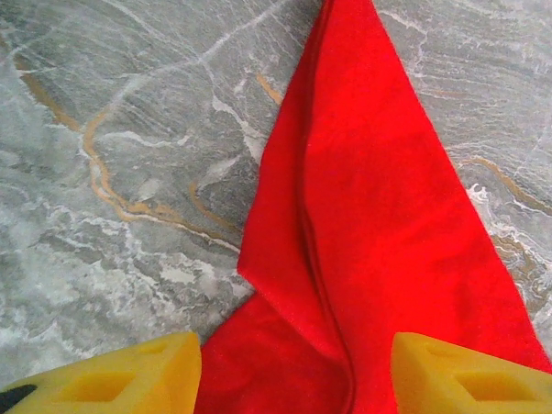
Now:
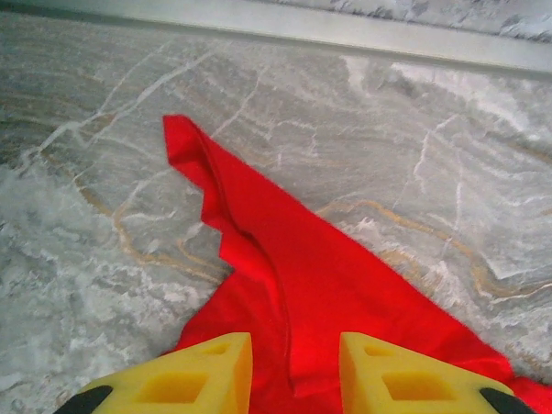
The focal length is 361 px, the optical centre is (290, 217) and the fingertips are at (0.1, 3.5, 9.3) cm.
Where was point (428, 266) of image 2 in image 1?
[546, 264]
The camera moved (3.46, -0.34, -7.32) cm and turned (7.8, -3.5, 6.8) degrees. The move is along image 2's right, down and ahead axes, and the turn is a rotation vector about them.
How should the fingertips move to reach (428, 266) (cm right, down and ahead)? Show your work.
Match in image 1: (546, 264)
Lens distortion: small
Without the rotation = (546, 264) rotated by (-7.8, 3.5, -6.8) degrees = (594, 284)
Parallax in x = 594 - 428 = 166 px
Pixels from centre = 594 - 290 = 304 px
Depth = (focal length * move right - pixels from centre * move ahead) / parallax = (361 * 3.46 - 304 * (-7.32)) / 166 = (1249.06 - (-2225.28)) / 166 = 3474.34 / 166 = 20.9 cm
Right of the camera = (x - centre x) * depth / focal length = (428 - 290) * 20.9 / 361 = 8.0 cm
Down from the camera = (y - centre y) * depth / focal length = (266 - 217) * 20.9 / 361 = 2.8 cm
From the fingertips = (right, down, depth) - fingertips = (8.0, 2.8, 20.9) - (0.1, 3.5, 9.3) = (7.9, -0.7, 11.6) cm
Would the fingertips close on that exact spot? no
